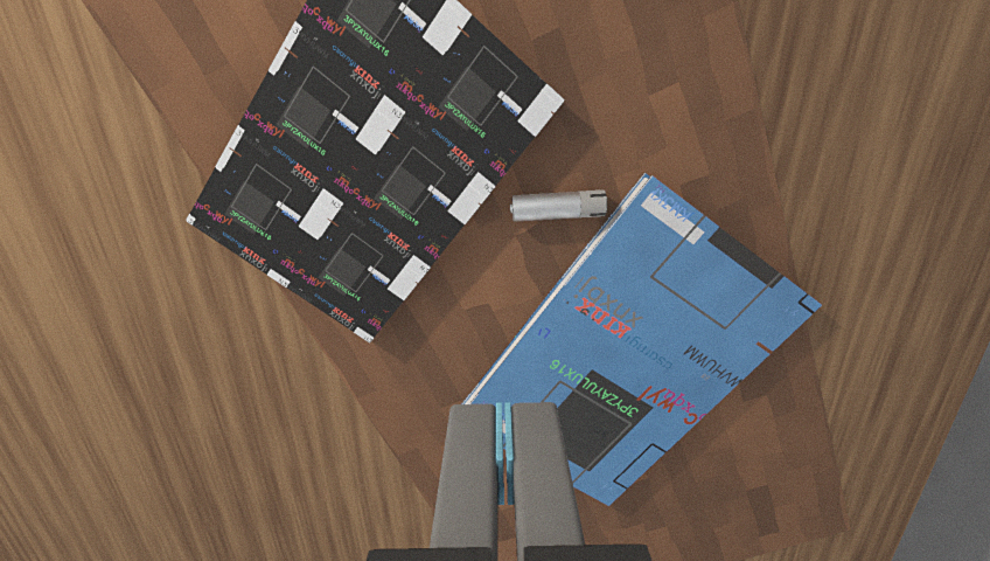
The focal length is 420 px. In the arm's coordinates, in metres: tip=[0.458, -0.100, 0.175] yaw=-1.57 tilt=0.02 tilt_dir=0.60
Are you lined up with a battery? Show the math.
Battery: pixel (558, 206)
Spot straight below the gripper: (501, 272)
Gap right in the picture ~ 0.031 m
Gap up in the picture ~ 0.042 m
Picture right, in the arm's axes = (cos(yaw), sin(yaw)) = (cos(-1.57), sin(-1.57)) = (0.001, -1.000)
Picture up, in the arm's axes = (-sin(yaw), cos(yaw)) = (1.000, 0.001)
Move = gap right * picture right + gap up * picture up = 0.031 * (0.001, -1.000) + 0.042 * (1.000, 0.001) = (0.042, -0.031) m
New position = tip + move = (0.458, -0.100) + (0.042, -0.031) = (0.500, -0.131) m
Distance to move = sqrt(0.042**2 + (-0.031)**2) = 0.052 m
Lined up (within 0.02 m)? 0.052 >= 0.02, so no
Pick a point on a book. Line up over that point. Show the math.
Book: pixel (645, 337)
Spot straight below the gripper: (501, 272)
Gap right in the picture ~ 0.085 m
Gap up in the picture ~ -0.040 m
Picture right, in the arm's axes = (cos(yaw), sin(yaw)) = (cos(-1.57), sin(-1.57)) = (0.001, -1.000)
Picture up, in the arm's axes = (-sin(yaw), cos(yaw)) = (1.000, 0.001)
Move = gap right * picture right + gap up * picture up = 0.085 * (0.001, -1.000) + (-0.040) * (1.000, 0.001) = (-0.040, -0.085) m
New position = tip + move = (0.458, -0.100) + (-0.040, -0.085) = (0.418, -0.185) m
Distance to move = sqrt((-0.040)**2 + (-0.085)**2) = 0.094 m
Lined up before moving (within 0.02 m)? 0.094 >= 0.02, so no
